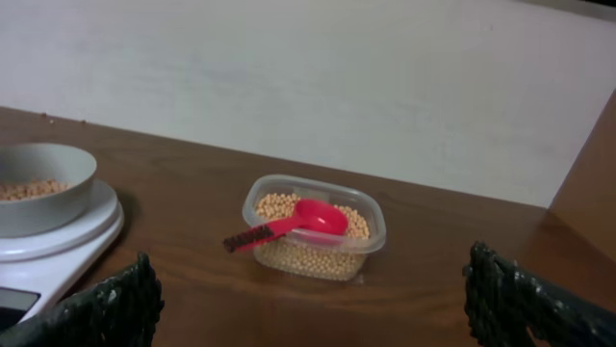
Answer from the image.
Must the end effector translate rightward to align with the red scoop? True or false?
true
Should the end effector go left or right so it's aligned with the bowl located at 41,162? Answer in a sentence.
For the bowl located at 41,162, it's left.
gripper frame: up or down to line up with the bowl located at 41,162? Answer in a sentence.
Move down.
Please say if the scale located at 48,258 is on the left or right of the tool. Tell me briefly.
Left, as far as I can tell.
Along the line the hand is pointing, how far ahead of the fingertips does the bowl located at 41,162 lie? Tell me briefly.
9.4 inches ahead.
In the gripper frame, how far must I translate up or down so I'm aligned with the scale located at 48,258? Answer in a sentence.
Go 4.6 inches down.
